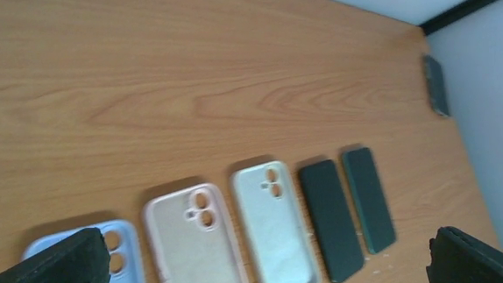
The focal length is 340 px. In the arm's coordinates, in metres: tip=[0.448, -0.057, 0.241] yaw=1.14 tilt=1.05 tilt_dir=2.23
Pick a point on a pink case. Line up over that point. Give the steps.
Pink case: pixel (199, 250)
Going straight down, the gripper lands at: (79, 270)
Error right in the picture ≈ 0.098 m
Error up in the picture ≈ 0.021 m
Picture right, in the arm's axes = (cos(yaw), sin(yaw)) = (cos(1.14), sin(1.14)) = (0.418, 0.909)
Picture up, in the arm's axes = (-sin(yaw), cos(yaw)) = (-0.909, 0.418)
Move = error right × picture right + error up × picture up = 0.098 × (0.418, 0.909) + 0.021 × (-0.909, 0.418) = (0.022, 0.098) m
New position = tip + move = (0.448, -0.057) + (0.022, 0.098) = (0.470, 0.041) m
Length of the move = √(0.022² + 0.098²) = 0.100 m
Lined up already (within 0.02 m)? 0.100 ≥ 0.02, so no
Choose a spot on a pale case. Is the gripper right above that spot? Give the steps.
Pale case: pixel (275, 237)
Going straight down, the gripper lands at: (79, 270)
Error right in the picture ≈ 0.192 m
Error up in the picture ≈ 0.041 m
Picture right, in the arm's axes = (cos(yaw), sin(yaw)) = (cos(1.14), sin(1.14)) = (0.418, 0.909)
Picture up, in the arm's axes = (-sin(yaw), cos(yaw)) = (-0.909, 0.418)
Move = error right × picture right + error up × picture up = 0.192 × (0.418, 0.909) + 0.041 × (-0.909, 0.418) = (0.043, 0.192) m
New position = tip + move = (0.448, -0.057) + (0.043, 0.192) = (0.491, 0.135) m
Length of the move = √(0.043² + 0.192²) = 0.197 m
Lined up (within 0.02 m)? 0.197 ≥ 0.02, so no
